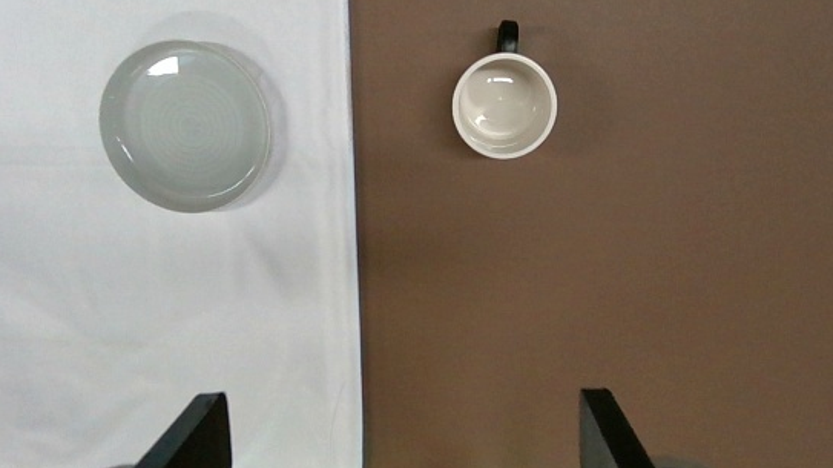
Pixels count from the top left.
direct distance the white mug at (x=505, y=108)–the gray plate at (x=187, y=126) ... 34.3 cm
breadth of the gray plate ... 18.7 cm
